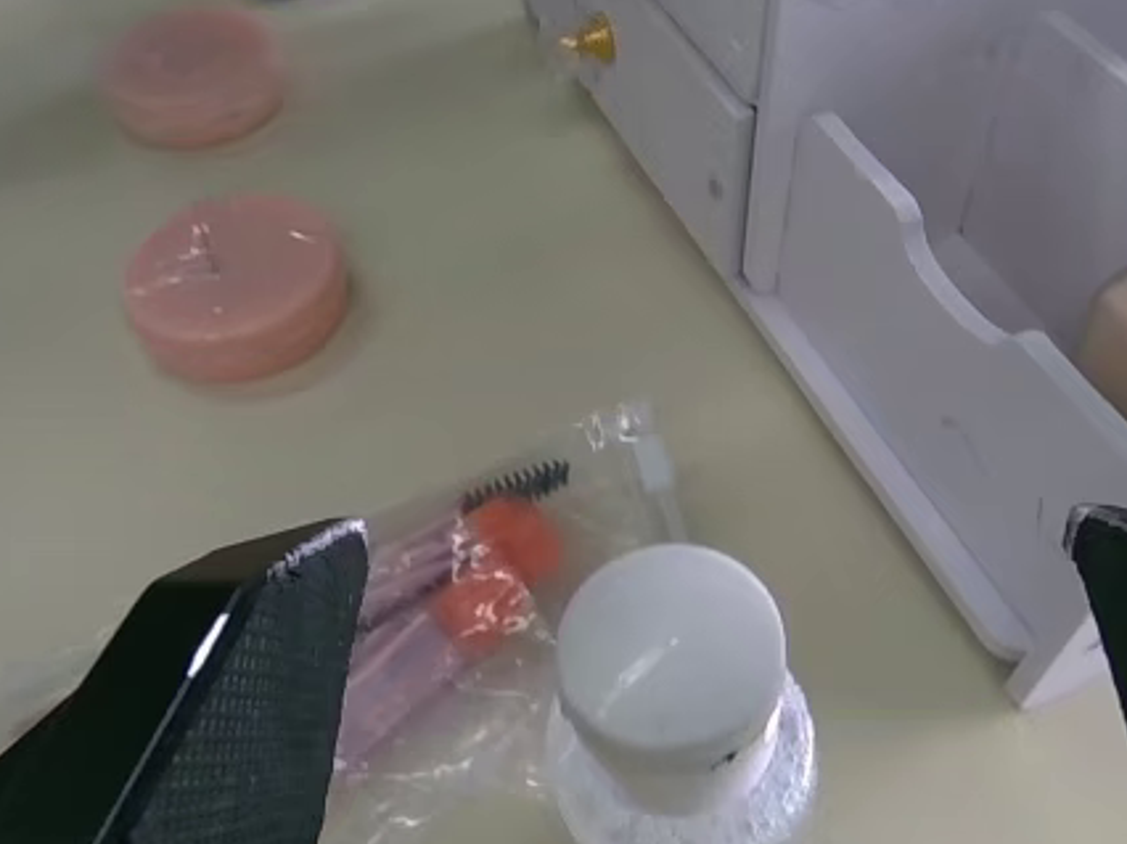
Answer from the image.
**Quick one: the pale pink disc wider than 28 mm?
a: Yes
b: No**
a

**What horizontal direction, left or right, takes the pale pink disc to the organizer seen at <948, 152> in this picture?
a: right
b: left**
a

**The gold knob is the target. Which way does the organizer seen at <948, 152> have to move in the image to reach it, right or left?
a: right
b: left**
b

**To land on the pale pink disc, should the gold knob move up or down on screen?
a: up
b: down**
b

